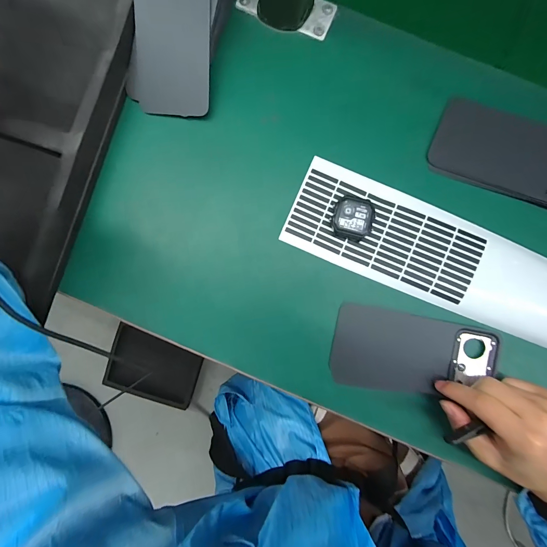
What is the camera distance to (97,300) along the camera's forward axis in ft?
1.060

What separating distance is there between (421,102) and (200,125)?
0.228 meters

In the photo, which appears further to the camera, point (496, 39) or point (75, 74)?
point (496, 39)

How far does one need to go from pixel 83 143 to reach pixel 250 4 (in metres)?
0.226

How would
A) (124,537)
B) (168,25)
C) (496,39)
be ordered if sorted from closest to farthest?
1. (124,537)
2. (168,25)
3. (496,39)

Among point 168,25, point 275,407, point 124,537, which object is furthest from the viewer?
point 275,407

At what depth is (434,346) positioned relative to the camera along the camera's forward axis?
30.4 cm

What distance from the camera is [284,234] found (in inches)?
12.35

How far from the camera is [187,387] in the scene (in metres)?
0.963

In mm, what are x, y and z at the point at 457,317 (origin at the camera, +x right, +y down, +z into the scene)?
(180, 43, 299)

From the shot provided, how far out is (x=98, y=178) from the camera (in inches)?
12.48

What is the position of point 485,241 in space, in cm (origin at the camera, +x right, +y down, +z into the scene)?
(20.8, -3.1, 29.9)

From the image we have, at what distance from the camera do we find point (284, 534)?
226 mm

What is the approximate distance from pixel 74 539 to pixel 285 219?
0.298m

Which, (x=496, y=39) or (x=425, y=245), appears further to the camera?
(x=496, y=39)

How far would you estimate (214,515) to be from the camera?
25.8 cm

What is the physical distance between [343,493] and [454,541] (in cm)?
32.7

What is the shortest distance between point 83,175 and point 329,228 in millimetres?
249

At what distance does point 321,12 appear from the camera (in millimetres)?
318

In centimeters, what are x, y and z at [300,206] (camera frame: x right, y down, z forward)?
(2.8, -7.0, 31.6)

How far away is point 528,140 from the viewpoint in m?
0.299

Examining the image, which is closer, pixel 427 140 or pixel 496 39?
pixel 427 140

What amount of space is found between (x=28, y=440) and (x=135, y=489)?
0.386 ft
